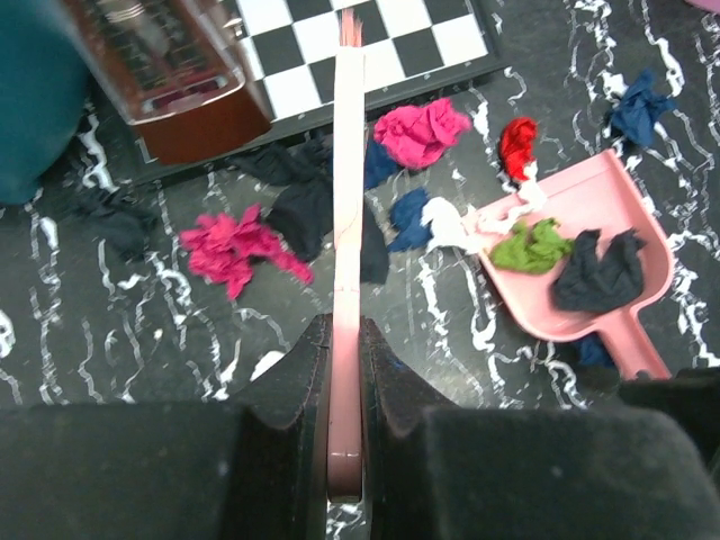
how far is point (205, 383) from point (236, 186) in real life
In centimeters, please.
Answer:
About 16.3 cm, straight-line.
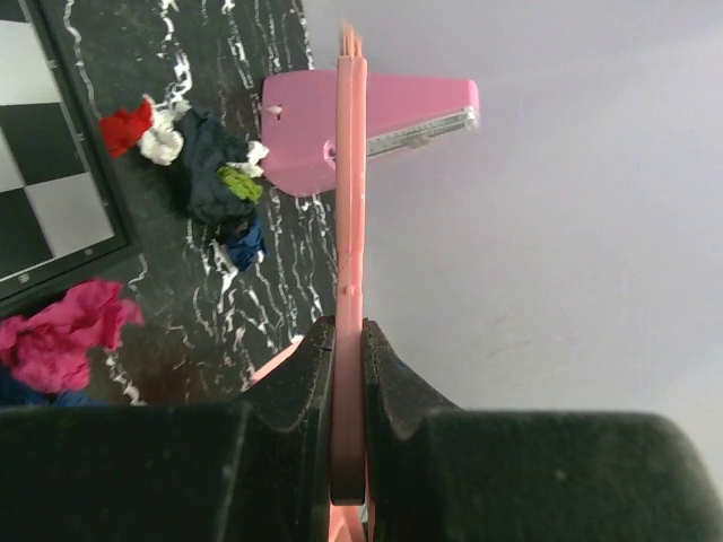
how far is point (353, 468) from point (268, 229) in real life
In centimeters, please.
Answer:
About 34.9 cm, straight-line.
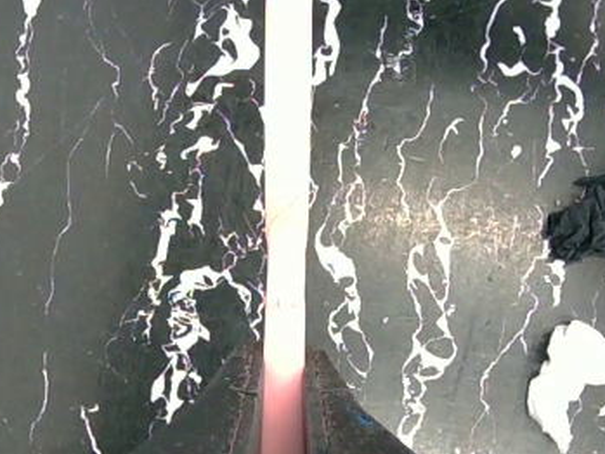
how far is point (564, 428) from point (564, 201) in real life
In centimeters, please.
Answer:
About 13.0 cm, straight-line.
